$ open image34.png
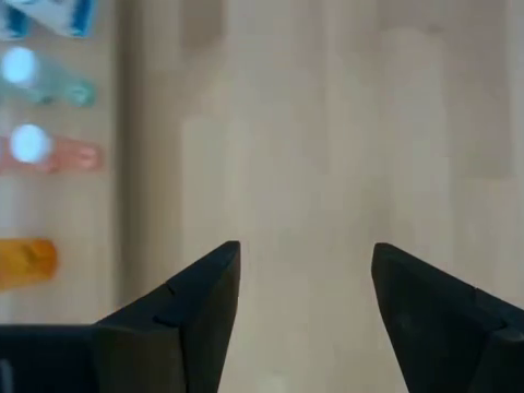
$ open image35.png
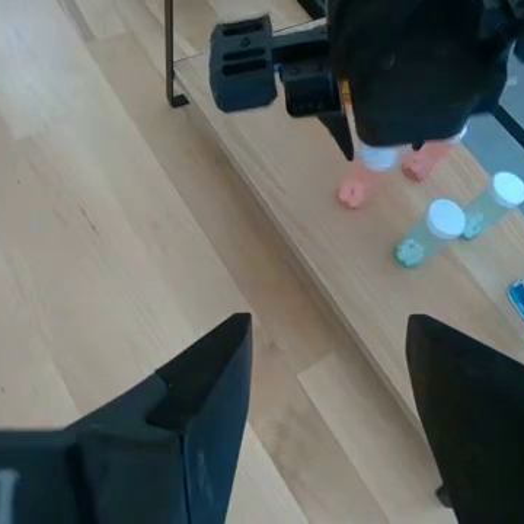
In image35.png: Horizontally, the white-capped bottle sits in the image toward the right.
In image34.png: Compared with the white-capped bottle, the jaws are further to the right in the image.
